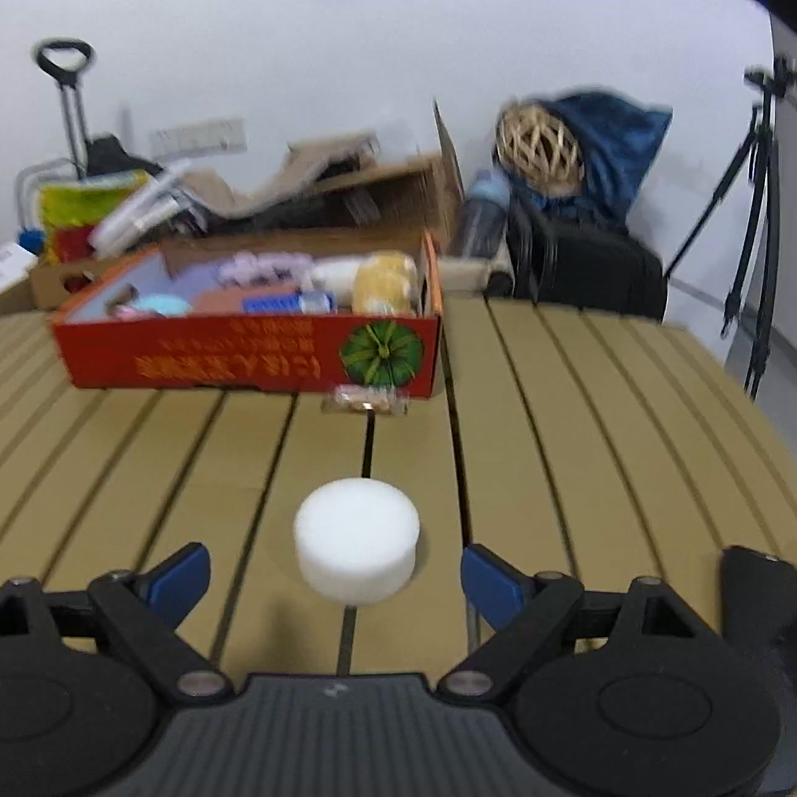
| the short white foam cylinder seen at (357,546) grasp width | 2.3 in. |
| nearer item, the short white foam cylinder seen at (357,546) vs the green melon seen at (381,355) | The short white foam cylinder. |
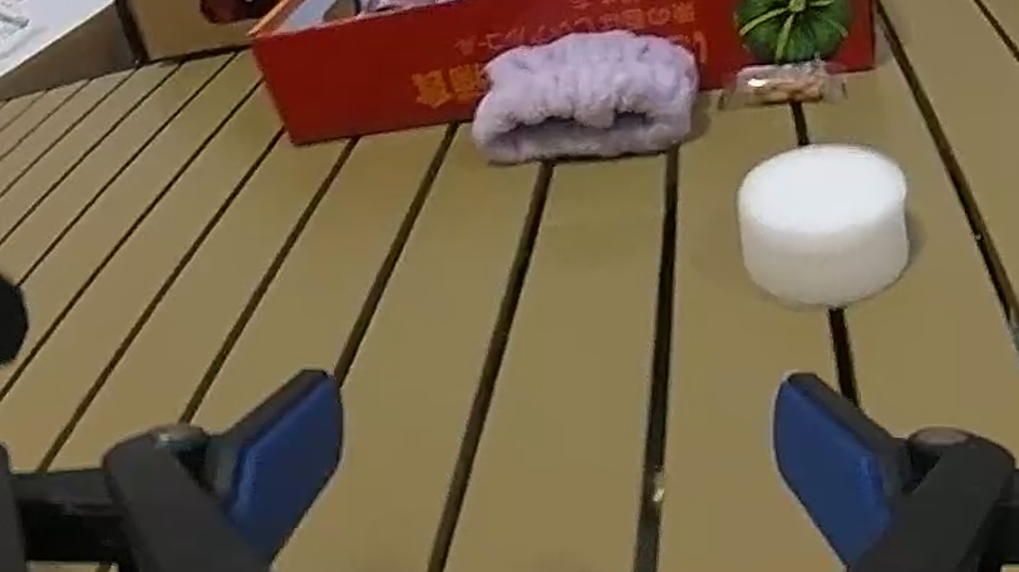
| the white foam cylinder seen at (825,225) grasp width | 2.4 in. |
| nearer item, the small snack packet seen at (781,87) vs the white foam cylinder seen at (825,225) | The white foam cylinder. |
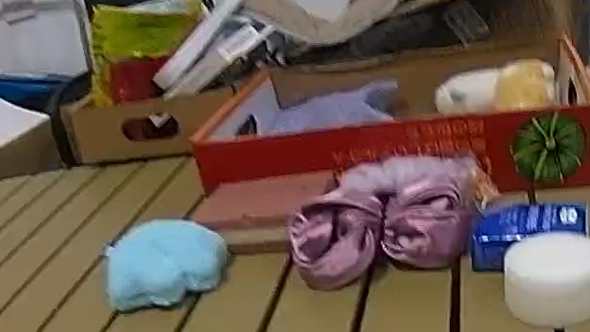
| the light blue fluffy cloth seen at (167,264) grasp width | 3.6 in. |
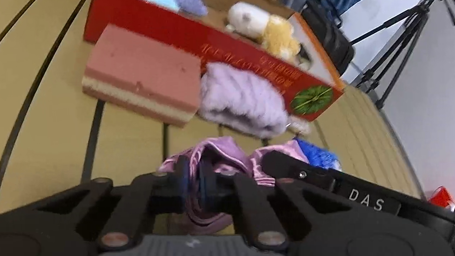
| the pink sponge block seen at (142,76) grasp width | 3.9 in. |
